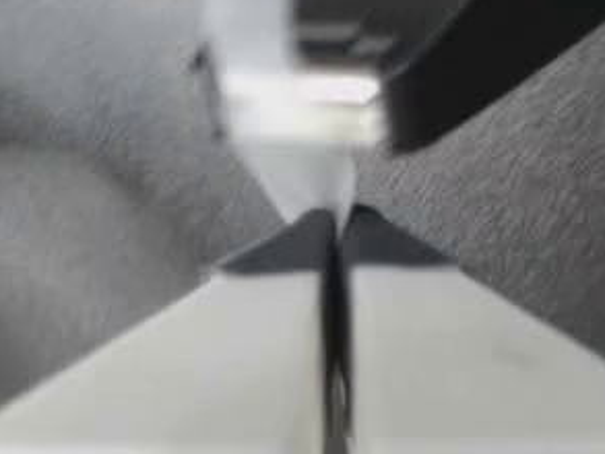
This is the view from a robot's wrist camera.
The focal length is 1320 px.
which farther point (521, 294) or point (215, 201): Point (215, 201).
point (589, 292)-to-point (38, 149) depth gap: 10.7 cm.
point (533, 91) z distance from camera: 21.1 cm.
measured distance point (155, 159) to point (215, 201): 1.9 cm.
